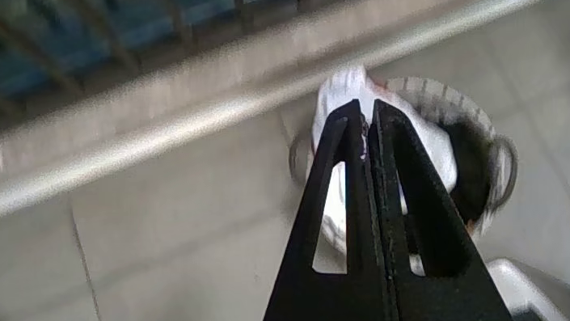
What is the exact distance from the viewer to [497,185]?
943 mm

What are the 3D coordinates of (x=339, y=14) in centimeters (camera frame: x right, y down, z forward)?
(12.0, -31.7, 112.1)

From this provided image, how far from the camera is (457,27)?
4.130 ft

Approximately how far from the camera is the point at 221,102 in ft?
3.886

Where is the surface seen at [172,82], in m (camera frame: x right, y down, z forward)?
(-0.237, -0.170, 1.139)

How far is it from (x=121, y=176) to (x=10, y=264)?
338 millimetres

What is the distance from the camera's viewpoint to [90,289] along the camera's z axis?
130.8cm

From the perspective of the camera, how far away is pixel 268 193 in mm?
1326

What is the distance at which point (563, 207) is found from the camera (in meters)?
1.217

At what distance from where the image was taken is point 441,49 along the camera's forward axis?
1.262 m

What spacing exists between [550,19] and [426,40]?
326 millimetres

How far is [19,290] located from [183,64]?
0.690 m

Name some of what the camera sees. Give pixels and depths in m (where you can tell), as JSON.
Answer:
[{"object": "garment", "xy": [344, 88]}, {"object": "laundry basket", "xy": [449, 90], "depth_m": 1.072}]

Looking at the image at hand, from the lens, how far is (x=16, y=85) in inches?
41.30

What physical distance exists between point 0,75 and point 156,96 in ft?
0.949
